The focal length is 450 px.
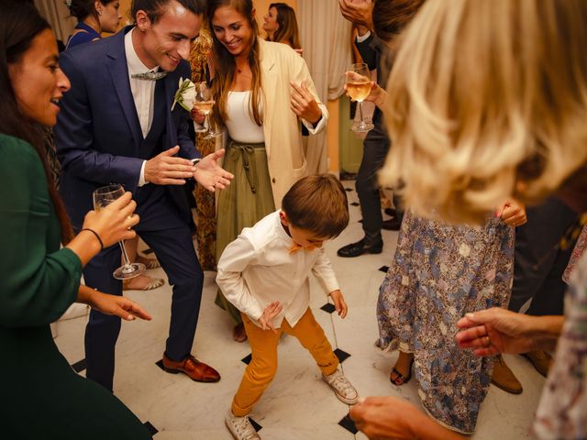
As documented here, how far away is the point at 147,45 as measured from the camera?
195cm

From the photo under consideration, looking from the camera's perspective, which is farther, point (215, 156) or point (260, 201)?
point (260, 201)

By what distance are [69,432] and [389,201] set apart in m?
3.90

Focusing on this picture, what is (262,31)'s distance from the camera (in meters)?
5.29

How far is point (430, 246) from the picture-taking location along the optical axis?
187cm

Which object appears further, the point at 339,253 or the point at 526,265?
the point at 339,253

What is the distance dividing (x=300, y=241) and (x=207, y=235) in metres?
1.58

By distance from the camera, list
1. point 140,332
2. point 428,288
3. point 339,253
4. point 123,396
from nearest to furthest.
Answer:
1. point 428,288
2. point 123,396
3. point 140,332
4. point 339,253

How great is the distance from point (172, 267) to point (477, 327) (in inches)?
59.2

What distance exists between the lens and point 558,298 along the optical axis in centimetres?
239

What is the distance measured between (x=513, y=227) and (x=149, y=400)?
6.27 ft

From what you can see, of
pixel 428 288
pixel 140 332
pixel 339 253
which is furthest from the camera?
pixel 339 253

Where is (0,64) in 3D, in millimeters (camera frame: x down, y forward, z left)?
(-374, 1076, 705)

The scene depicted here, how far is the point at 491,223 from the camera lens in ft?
5.63

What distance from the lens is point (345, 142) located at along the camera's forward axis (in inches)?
216

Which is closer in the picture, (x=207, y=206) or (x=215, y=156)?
(x=215, y=156)

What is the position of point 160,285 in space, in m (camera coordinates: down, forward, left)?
(0.49, 3.32, 0.99)

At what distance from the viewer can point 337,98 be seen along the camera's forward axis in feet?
17.2

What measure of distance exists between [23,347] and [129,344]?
66.1 inches

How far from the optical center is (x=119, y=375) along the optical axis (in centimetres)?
247

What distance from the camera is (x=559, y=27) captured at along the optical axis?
589 mm

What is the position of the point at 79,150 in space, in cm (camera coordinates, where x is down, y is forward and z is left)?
(-30, 197, 94)

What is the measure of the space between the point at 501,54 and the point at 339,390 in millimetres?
1957
